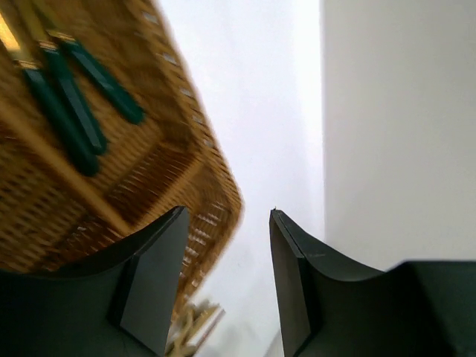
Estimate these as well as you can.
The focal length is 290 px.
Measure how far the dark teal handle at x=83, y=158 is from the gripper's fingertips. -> Around 12.4 cm, I'd say.
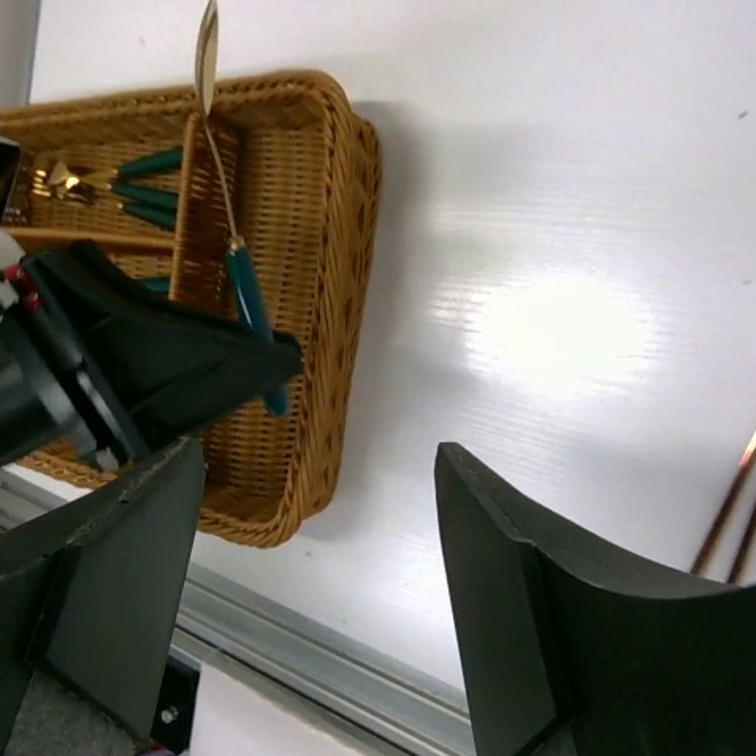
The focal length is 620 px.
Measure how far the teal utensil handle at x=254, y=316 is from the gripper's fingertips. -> Around 14.9 cm, I'd say.
